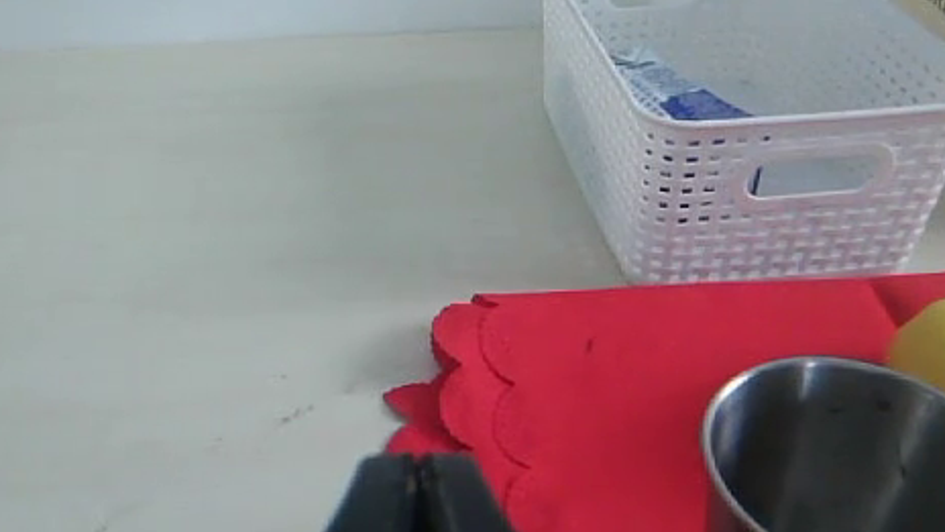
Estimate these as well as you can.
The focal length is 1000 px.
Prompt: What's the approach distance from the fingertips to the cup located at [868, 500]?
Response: Approximately 0.147 meters.

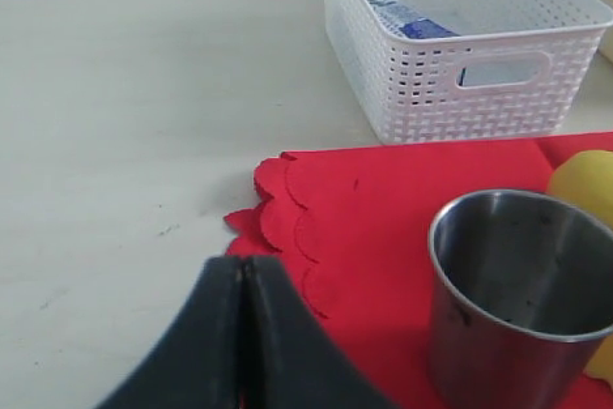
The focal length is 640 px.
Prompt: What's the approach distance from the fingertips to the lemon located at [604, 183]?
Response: Approximately 0.195 meters.

